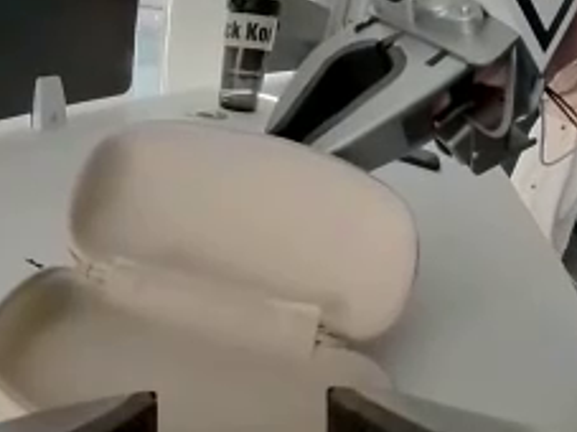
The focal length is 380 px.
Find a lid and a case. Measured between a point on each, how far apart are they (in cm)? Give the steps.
Lid: at (245, 212), depth ≈ 20.0 cm
Case: at (230, 280), depth ≈ 19.9 cm
Offset across the image ≈ 3.7 cm
Depth offset = 20.0 - 19.9 = 0.1 cm
Total distance = √(offset across the image² + depth offset²) = √(3.7² + 0.1²) = 3.7 cm
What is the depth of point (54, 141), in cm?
38.2
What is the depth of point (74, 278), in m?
0.18
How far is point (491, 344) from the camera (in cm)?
21.1
